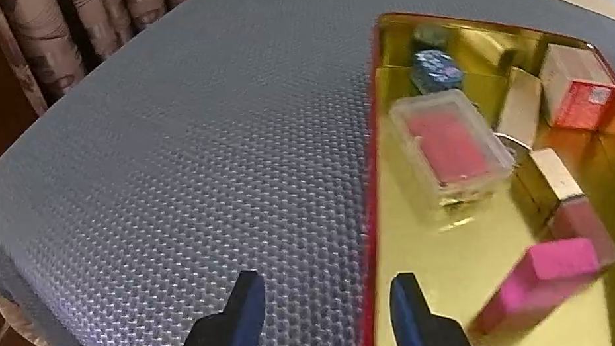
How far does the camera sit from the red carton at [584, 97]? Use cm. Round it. 23
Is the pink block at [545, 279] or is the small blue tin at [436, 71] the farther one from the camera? small blue tin
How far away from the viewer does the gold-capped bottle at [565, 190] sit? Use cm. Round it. 20
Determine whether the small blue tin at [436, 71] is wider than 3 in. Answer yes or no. No
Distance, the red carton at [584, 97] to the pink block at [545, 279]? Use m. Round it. 0.17
